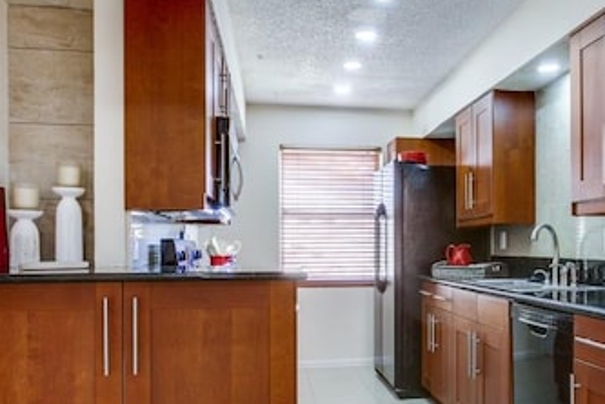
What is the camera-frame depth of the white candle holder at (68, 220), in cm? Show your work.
Edges: (68, 186), (68, 265)
Actual size across the view ~ 31.4 cm
Apparent size = 265 - 186 = 79 px
Focal length ~ 580 px
Depth = focal length * actual size / apparent size = 580 * 31.4 / 79 = 230.5 cm
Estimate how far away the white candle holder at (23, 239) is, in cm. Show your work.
Edges: (24, 209), (24, 270)
Actual size across the view ~ 23.6 cm
Apparent size = 270 - 209 = 61 px
Depth = focal length * actual size / apparent size = 580 * 23.6 / 61 = 224.4 cm
